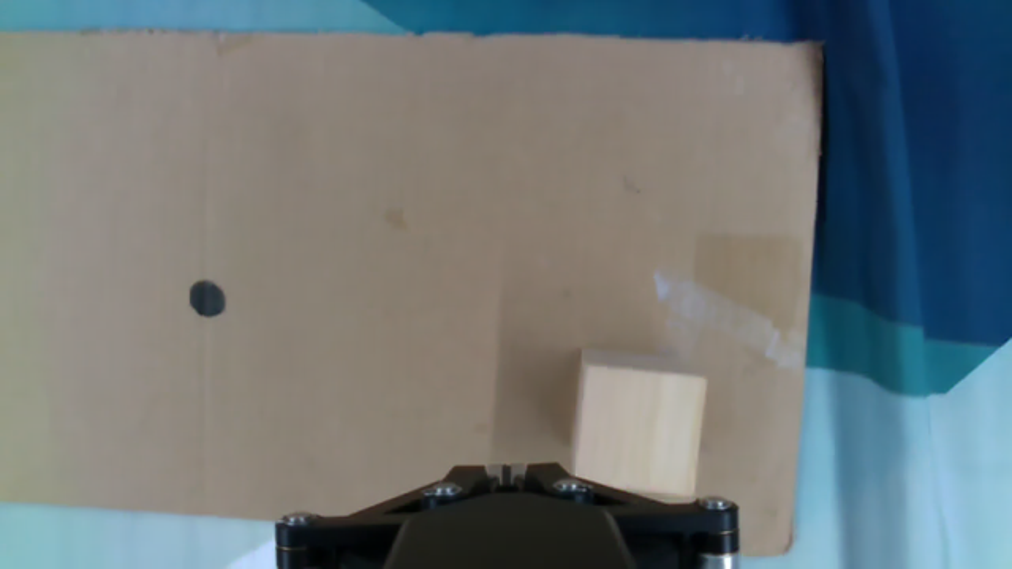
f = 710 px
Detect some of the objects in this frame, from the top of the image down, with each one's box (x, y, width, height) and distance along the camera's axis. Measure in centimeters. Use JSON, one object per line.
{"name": "blue fabric sheet", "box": [0, 0, 1012, 569], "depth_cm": 39.0}
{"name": "wooden block", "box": [574, 351, 133, 148], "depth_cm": 35.7}

